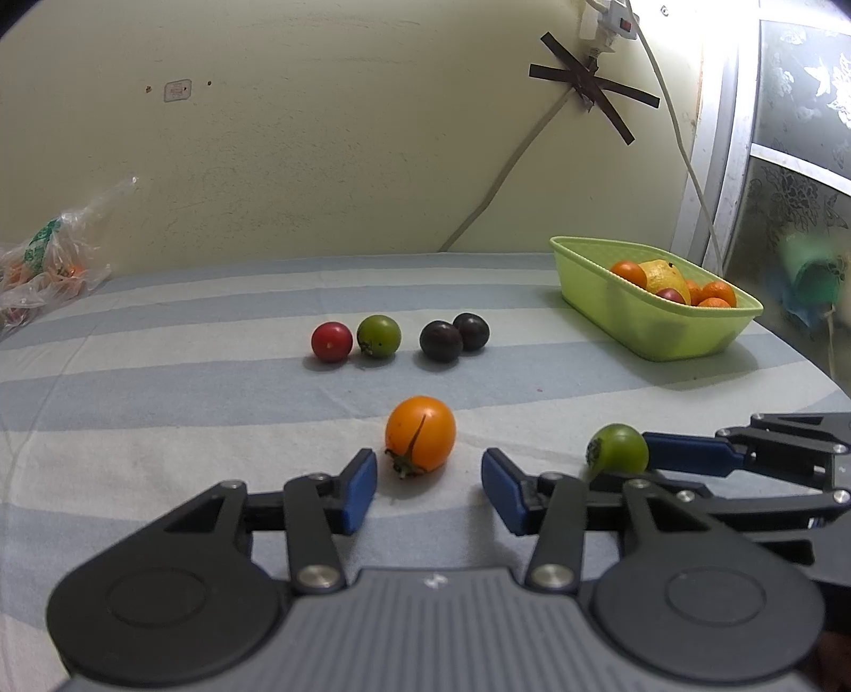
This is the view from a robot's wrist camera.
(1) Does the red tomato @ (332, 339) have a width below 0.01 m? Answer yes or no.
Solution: no
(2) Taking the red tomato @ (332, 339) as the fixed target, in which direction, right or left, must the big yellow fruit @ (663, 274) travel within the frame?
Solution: left
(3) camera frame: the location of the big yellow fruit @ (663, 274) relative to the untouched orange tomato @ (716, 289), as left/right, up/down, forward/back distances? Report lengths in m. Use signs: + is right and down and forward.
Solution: [-0.080, -0.002, -0.022]
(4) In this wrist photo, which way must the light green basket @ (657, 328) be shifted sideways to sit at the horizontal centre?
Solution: left
